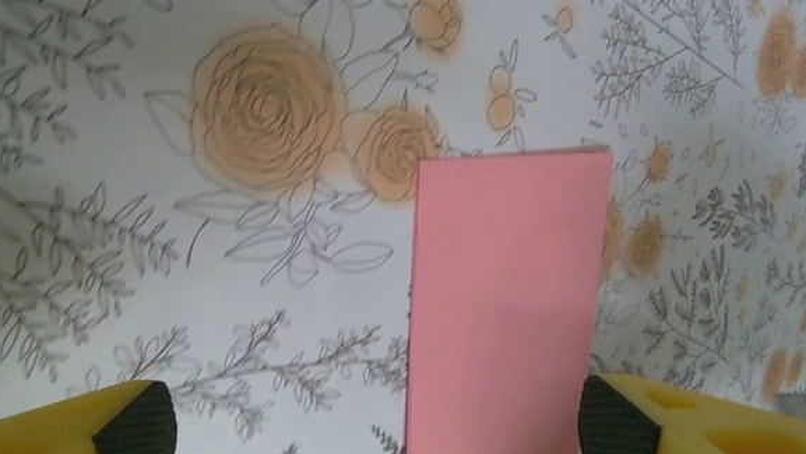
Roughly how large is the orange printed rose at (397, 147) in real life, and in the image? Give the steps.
Actual size ≈ 2.6 cm
Opposite edges: (372, 189), (419, 114)
Apparent size = sqrt((419 - 372)^2 + (189 - 114)^2) = 89 px
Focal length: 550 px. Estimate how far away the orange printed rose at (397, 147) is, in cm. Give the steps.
Distance = focal length * actual size / apparent size = 550 * 2.6 / 89 = 16.1 cm
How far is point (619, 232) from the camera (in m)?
0.228
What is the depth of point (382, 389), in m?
0.167
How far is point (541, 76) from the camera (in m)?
0.184
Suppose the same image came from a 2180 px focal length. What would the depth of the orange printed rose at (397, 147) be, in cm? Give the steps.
Distance = focal length * actual size / apparent size = 2180 * 2.6 / 89 = 63.7 cm
